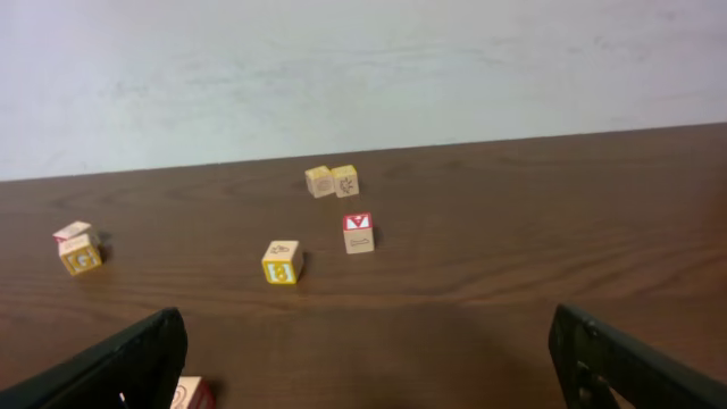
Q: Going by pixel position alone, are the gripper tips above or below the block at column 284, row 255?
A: below
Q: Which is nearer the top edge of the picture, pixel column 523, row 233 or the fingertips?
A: pixel column 523, row 233
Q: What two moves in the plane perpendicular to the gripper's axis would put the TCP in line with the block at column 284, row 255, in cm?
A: left by 7.3, then down by 12.0
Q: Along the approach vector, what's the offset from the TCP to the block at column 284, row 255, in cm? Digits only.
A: 22.7
